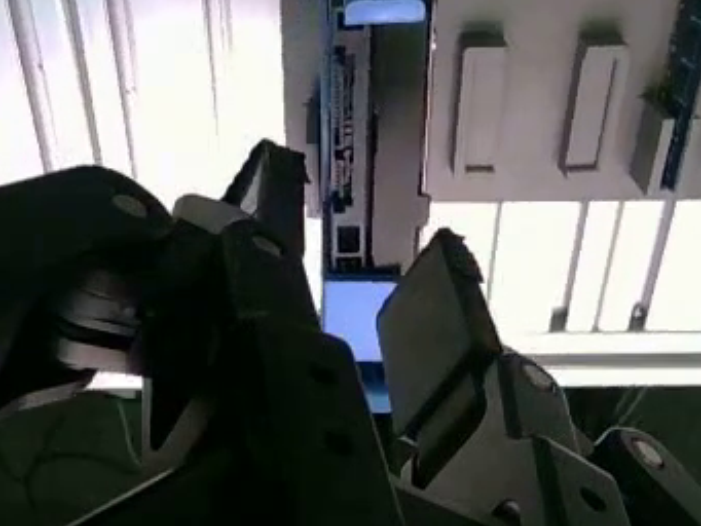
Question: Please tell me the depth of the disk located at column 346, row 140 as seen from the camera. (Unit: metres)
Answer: 0.191 m.

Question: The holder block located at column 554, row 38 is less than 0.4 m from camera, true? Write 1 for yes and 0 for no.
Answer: 1

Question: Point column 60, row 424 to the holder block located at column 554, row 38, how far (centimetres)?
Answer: 139.6 cm.

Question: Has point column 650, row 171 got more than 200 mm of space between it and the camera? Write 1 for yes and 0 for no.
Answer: 1

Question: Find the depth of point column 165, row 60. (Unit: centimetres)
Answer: 33.8 cm.

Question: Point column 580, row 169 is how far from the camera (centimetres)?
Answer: 35.0 cm.

